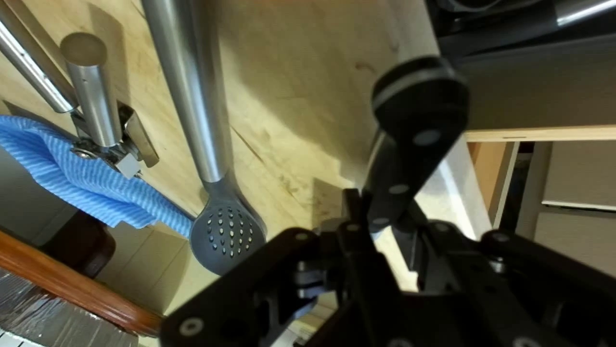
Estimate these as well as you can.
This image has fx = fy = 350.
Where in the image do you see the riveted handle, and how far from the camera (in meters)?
(418, 125), 0.093 m
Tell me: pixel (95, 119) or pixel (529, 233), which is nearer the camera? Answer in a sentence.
Pretty sure it's pixel (95, 119).
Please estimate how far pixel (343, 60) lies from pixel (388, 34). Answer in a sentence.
I get 0.020 m.
